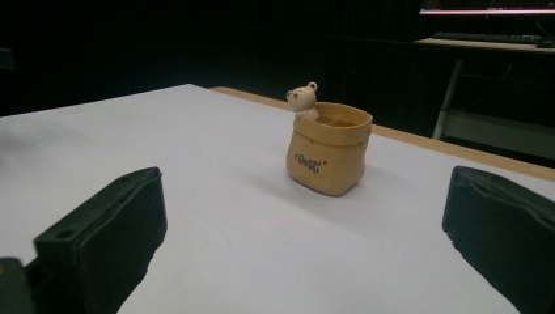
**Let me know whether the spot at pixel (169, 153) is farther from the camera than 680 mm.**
no

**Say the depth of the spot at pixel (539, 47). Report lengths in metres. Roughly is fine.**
around 0.88 m

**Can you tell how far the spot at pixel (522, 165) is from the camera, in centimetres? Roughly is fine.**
around 39 cm

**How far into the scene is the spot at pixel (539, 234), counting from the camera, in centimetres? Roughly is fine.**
around 6 cm

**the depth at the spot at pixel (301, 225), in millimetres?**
around 254 mm

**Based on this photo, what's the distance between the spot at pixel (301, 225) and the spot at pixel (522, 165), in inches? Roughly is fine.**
around 14 in

